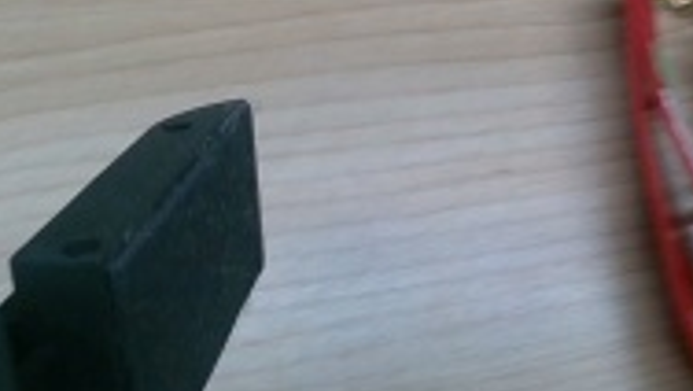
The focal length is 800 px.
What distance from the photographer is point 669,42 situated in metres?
0.179

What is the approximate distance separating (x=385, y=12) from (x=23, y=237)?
0.284 feet

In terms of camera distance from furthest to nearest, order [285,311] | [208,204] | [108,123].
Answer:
1. [108,123]
2. [285,311]
3. [208,204]

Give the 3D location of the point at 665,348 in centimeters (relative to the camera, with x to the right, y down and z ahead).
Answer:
(5.8, 2.8, 14.2)

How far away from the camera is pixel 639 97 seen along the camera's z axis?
154 mm

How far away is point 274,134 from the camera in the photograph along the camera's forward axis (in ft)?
0.542

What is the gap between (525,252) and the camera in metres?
0.151

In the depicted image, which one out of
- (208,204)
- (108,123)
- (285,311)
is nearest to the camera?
(208,204)

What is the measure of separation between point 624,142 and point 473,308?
0.168 ft

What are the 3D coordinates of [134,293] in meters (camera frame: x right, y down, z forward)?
(-0.018, 0.008, 0.073)

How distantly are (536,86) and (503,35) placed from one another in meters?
0.016

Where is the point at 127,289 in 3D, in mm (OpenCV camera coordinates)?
(-18, 8, 72)

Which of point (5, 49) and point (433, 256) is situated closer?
point (433, 256)

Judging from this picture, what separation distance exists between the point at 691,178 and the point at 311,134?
0.078 m

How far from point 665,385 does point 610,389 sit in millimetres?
10

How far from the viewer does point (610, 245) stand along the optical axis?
0.152m

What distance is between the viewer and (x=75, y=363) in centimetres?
7.3

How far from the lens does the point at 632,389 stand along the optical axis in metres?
0.138

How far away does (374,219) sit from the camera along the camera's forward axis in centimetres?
15.5

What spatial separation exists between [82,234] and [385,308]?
0.262ft

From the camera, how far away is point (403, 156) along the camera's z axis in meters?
0.162

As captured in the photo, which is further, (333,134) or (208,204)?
(333,134)
